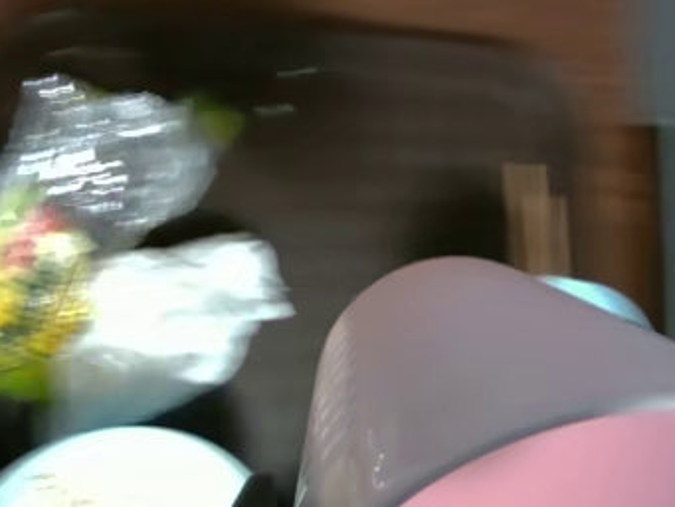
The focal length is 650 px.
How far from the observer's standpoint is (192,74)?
0.285m

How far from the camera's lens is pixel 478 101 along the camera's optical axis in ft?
1.094

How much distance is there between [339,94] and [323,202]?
5.2 cm

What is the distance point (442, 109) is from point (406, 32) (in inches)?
1.66

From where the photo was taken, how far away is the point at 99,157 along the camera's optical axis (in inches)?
9.84

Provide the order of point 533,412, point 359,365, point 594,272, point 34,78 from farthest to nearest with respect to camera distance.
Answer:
point 594,272, point 34,78, point 359,365, point 533,412

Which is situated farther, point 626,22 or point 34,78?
point 626,22

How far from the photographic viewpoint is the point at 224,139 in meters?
0.289

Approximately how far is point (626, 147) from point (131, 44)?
0.267 metres

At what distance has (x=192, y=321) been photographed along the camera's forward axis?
0.266 metres

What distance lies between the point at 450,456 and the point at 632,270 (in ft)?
1.115

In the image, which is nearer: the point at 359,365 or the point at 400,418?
the point at 400,418

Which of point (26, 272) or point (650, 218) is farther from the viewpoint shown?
point (650, 218)

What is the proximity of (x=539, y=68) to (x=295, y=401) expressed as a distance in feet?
0.697

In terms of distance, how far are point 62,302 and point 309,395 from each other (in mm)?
118

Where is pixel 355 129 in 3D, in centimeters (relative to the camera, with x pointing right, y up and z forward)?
(0.8, 5.9, 31.0)

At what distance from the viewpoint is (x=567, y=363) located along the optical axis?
7.5 centimetres

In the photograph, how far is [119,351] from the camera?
0.836 ft

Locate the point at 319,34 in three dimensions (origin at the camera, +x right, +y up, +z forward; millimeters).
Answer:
(-9, 102, 305)

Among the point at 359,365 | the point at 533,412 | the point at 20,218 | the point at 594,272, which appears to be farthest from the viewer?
the point at 594,272

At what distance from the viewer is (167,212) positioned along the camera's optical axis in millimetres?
275

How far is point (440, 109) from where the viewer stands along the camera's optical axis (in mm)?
326

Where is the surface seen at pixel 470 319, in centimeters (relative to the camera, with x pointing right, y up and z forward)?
(2.1, -1.1, 10.3)
